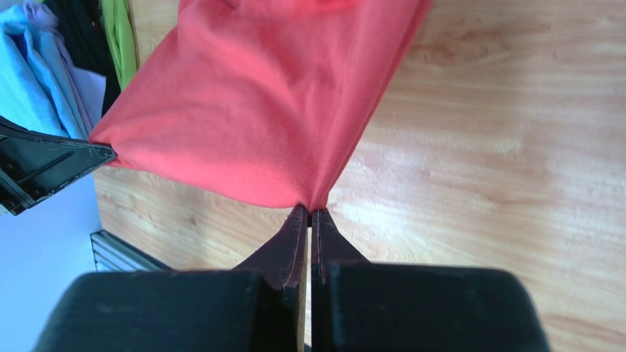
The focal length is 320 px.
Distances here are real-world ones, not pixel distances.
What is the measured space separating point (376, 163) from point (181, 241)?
1.265 feet

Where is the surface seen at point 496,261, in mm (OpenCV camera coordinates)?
(159, 74, 265)

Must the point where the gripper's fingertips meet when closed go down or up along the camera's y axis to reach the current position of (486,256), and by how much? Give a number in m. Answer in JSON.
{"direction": "down", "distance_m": 0.053}

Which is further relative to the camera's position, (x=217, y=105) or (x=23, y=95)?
(x=23, y=95)

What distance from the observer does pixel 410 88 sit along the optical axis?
272mm

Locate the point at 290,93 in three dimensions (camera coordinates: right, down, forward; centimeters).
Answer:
(-1.3, -5.8, 22.4)

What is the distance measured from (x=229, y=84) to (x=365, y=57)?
0.393ft

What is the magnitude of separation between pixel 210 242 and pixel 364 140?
31.1cm

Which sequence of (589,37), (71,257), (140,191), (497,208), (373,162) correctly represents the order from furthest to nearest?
1. (71,257)
2. (140,191)
3. (373,162)
4. (497,208)
5. (589,37)

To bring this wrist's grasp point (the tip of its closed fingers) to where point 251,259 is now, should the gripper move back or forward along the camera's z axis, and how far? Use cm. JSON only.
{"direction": "back", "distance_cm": 6.7}

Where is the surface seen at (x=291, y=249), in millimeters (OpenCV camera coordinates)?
(-5, 21, 91)

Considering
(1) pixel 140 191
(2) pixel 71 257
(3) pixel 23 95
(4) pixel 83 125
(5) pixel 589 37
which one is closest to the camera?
(5) pixel 589 37

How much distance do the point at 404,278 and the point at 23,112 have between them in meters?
0.56

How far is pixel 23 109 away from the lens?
422 millimetres

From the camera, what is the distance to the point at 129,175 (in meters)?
0.59

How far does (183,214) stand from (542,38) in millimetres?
498

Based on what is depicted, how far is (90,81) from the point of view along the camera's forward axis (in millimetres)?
454

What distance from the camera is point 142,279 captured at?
0.109 ft

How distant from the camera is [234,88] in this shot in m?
0.25

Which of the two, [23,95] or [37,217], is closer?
[23,95]

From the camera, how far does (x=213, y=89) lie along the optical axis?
0.867 feet

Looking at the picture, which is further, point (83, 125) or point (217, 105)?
point (83, 125)

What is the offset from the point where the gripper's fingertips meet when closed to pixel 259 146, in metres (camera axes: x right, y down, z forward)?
(-0.034, -0.037, 0.070)

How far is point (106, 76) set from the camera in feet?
1.52

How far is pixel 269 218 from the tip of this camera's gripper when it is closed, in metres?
0.26

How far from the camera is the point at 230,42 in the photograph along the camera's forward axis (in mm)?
255

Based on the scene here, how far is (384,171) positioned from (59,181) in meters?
0.31
